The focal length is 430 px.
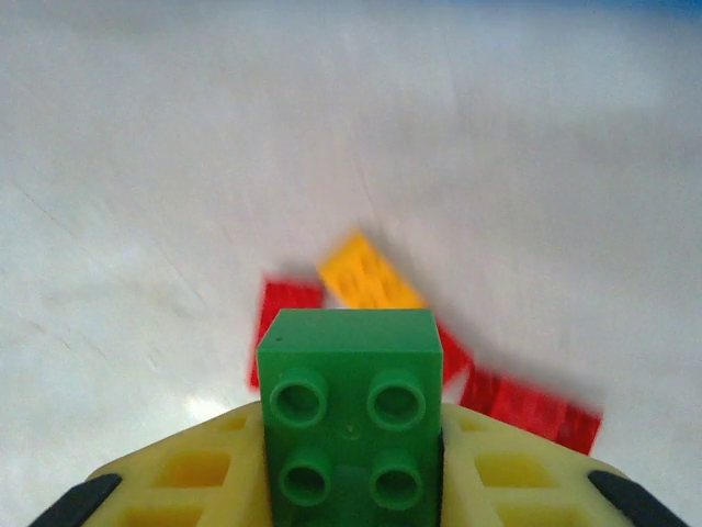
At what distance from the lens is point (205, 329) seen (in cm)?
26.2

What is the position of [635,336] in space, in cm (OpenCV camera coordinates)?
(14.6, 3.6, 21.5)

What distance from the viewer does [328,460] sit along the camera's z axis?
77 millimetres

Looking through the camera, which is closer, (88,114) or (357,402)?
(357,402)

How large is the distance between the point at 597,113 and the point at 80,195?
31.8 cm

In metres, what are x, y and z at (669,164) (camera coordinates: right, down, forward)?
(0.165, -0.051, 0.217)

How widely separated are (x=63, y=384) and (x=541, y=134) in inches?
12.99

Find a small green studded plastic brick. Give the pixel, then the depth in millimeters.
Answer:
(351,401), 75 millimeters

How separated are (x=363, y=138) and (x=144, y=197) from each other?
0.146 meters

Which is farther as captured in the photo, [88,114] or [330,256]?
[88,114]

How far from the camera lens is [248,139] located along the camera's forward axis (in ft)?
0.868

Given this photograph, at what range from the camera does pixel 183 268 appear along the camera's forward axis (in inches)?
10.54

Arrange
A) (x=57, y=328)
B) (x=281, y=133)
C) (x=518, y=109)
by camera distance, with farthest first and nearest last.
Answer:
(x=57, y=328)
(x=281, y=133)
(x=518, y=109)

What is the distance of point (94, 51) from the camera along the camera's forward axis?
0.292 m

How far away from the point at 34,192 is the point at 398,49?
26.1 cm

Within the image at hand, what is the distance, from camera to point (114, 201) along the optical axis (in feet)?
0.922

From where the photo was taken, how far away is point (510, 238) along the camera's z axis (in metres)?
0.230

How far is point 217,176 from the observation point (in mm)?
267
